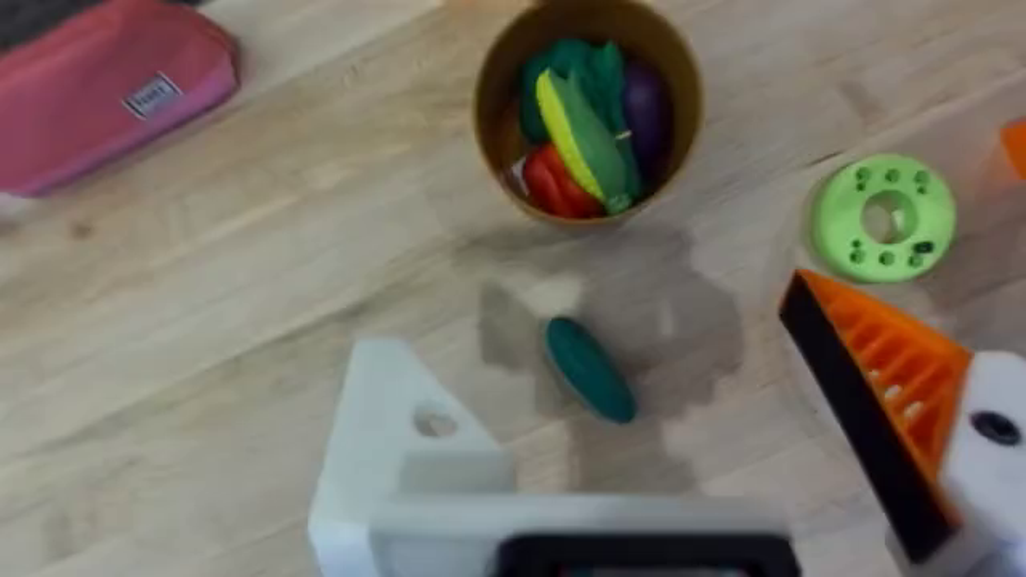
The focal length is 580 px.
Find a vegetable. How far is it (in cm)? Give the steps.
Position in the image: (589, 369)
Endpoints: (549, 320), (629, 420)
Size in pixels = sqrt((629 - 549)^2 + (420 - 320)^2) = 128 px
Physical size: about 9.0 cm
Depth = focal length * physical size / size in pixels = 580 * 9.0 / 128 = 40.8 cm
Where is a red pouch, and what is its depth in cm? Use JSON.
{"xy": [108, 87], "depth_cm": 40.6}
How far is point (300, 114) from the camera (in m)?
0.487
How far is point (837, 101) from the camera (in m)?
0.447
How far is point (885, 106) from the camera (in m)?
0.443
